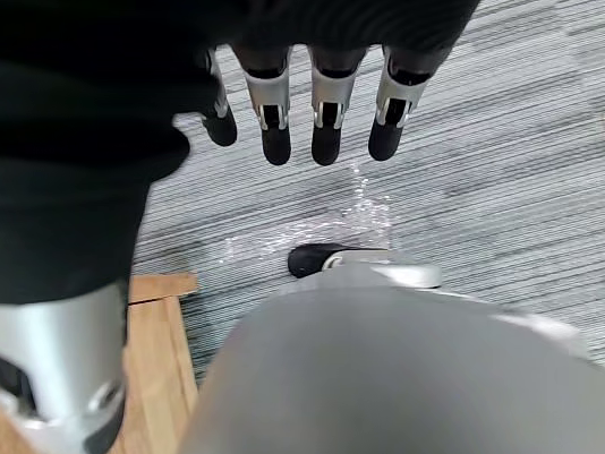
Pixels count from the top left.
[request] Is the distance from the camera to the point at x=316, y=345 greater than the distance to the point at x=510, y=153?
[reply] Nope
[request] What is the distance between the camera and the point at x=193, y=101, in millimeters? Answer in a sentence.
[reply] The point at x=193, y=101 sits 64 millimetres from the camera.
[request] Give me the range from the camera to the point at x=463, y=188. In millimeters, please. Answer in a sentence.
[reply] The camera's distance to the point at x=463, y=188 comes out to 660 millimetres.
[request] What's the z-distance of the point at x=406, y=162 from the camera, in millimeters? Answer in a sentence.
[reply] The range from the camera to the point at x=406, y=162 is 674 millimetres.
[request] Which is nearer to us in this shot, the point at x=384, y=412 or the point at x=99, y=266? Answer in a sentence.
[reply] Comparing how far the point at x=384, y=412 and the point at x=99, y=266 are from the camera, the nearer is the point at x=99, y=266.
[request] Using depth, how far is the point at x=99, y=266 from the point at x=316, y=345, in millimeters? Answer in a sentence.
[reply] Taking depth into account, the point at x=99, y=266 and the point at x=316, y=345 are 118 millimetres apart.
